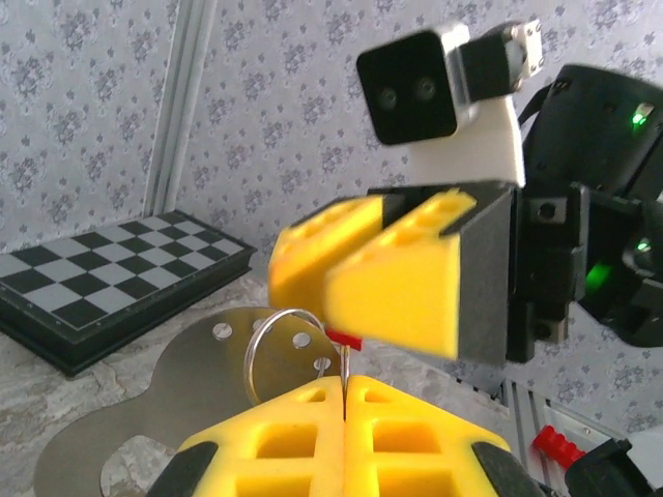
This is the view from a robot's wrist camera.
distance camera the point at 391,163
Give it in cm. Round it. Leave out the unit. 67
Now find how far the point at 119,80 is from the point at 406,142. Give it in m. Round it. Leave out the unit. 0.62
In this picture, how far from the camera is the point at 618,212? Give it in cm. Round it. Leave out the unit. 21
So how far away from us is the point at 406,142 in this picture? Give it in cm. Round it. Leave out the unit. 17
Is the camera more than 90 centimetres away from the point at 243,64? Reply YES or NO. NO
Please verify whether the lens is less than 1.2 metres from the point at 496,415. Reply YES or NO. YES
